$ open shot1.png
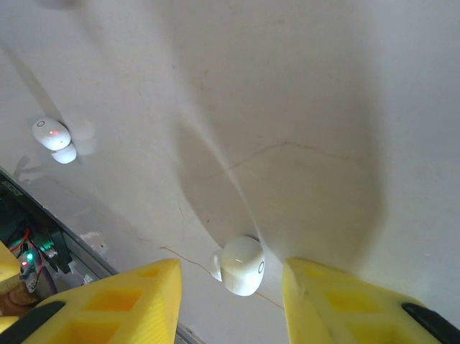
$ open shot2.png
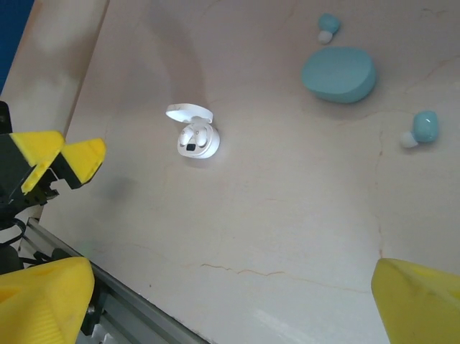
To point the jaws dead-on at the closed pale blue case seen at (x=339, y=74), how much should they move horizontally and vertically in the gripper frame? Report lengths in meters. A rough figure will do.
right by 0.08 meters, up by 0.04 meters
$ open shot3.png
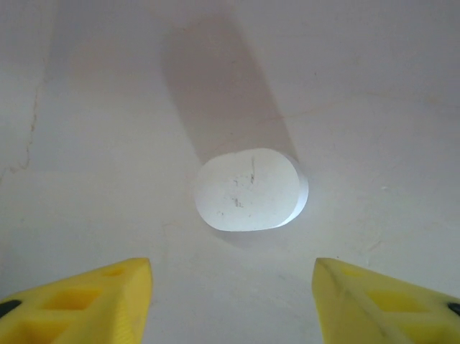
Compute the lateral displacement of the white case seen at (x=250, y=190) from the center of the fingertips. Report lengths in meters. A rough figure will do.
right by 0.01 meters
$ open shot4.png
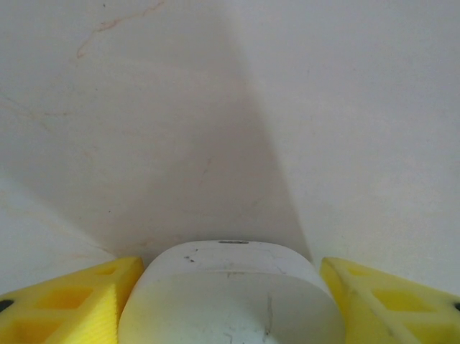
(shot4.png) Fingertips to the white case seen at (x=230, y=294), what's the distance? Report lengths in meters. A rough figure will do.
around 0.02 meters
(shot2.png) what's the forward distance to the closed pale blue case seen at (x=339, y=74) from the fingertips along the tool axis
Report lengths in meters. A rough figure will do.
around 0.17 meters
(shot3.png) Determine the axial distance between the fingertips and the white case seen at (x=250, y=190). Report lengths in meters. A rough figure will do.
around 0.05 meters
